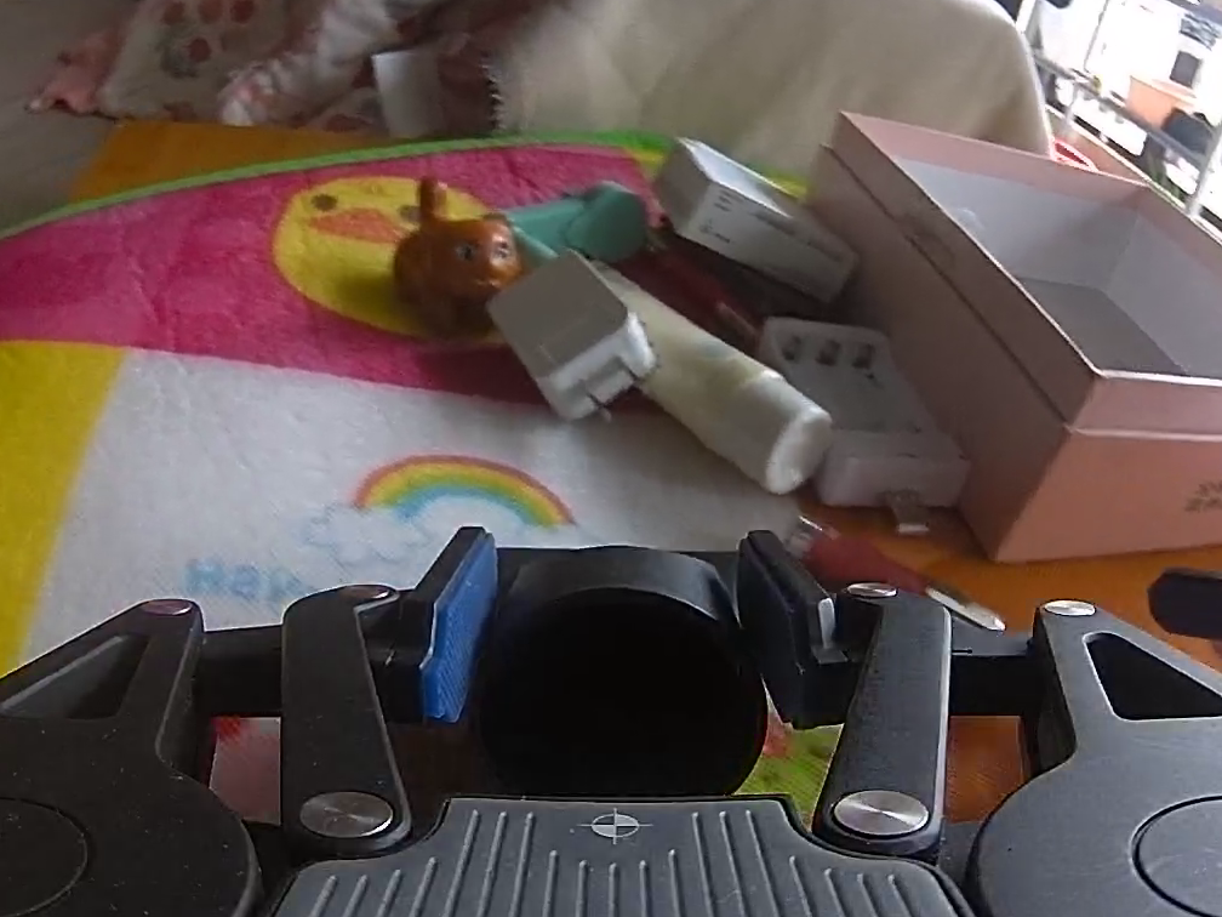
| farthest of the open pink box and the small white carton | The small white carton |
| nearest pick (the brown toy animal, the black round container) | The black round container |
| closer: the cartoon mat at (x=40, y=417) or the white case | The cartoon mat |
| the white charger - width | 3.4 cm |
